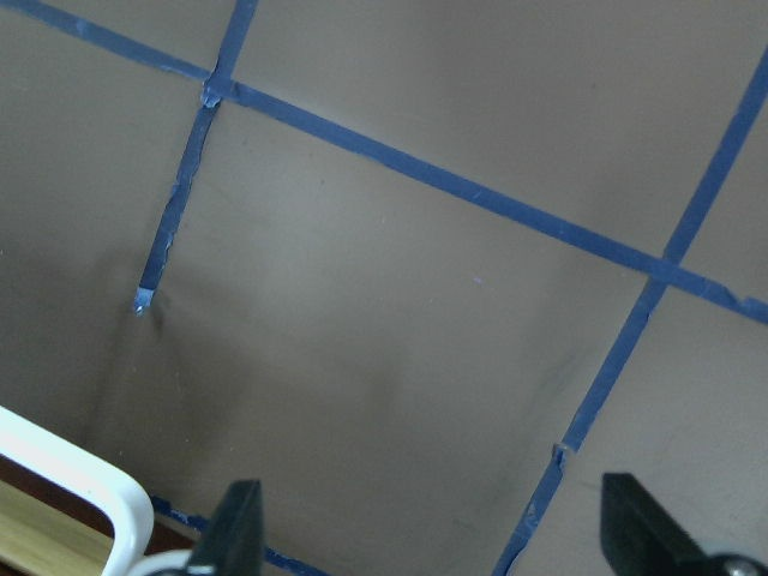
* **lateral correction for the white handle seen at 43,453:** left
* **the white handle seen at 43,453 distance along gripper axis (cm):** 2
